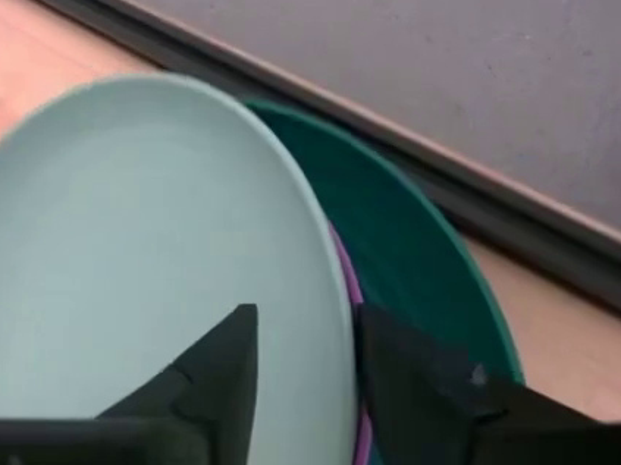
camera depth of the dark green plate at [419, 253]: 18.0 cm
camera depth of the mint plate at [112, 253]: 17.3 cm
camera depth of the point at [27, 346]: 17.7 cm
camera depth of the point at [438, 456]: 6.9 cm
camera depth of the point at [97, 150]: 17.3 cm
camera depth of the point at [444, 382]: 7.0 cm
